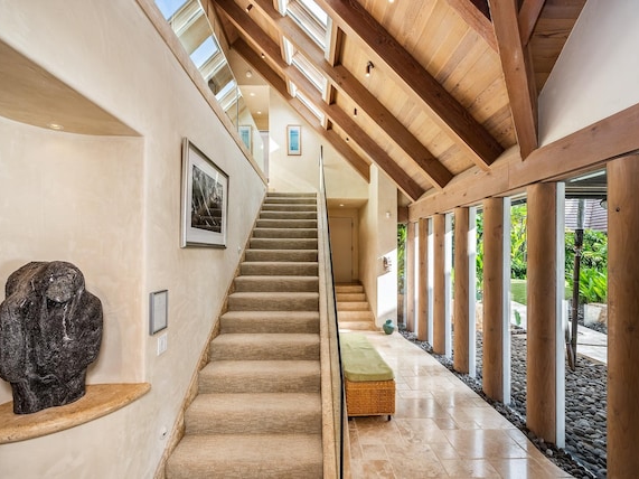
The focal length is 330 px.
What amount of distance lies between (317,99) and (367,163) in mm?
2196

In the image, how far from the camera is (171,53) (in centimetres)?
224

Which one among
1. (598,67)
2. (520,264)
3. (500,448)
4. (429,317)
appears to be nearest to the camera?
(598,67)

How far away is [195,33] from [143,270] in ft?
7.38

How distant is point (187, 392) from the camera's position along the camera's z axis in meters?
2.49

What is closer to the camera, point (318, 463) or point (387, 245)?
point (318, 463)

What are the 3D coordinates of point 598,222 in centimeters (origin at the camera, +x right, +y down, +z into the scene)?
(317, -20, 376)

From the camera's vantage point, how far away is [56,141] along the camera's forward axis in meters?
1.72

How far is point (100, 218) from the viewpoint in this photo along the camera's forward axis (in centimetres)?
180

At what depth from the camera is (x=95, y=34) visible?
1.49 m

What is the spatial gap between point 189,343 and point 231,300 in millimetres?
1082

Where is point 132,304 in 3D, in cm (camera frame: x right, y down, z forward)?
(-107, 37, 184)

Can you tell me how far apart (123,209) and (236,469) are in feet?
5.83

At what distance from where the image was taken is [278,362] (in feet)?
9.68

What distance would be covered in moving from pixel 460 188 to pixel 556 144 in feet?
6.26

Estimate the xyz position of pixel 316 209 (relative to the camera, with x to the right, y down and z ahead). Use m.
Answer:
(-0.07, -0.58, 6.32)

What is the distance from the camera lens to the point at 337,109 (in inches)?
244

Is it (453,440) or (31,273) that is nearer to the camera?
(31,273)

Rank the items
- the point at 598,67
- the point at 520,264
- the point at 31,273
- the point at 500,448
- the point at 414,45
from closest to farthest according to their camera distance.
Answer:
the point at 31,273, the point at 598,67, the point at 500,448, the point at 414,45, the point at 520,264

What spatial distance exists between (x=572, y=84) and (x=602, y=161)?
0.69m

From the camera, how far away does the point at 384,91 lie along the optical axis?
454 cm

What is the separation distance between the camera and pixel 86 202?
1.78 m

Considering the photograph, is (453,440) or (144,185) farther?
(453,440)
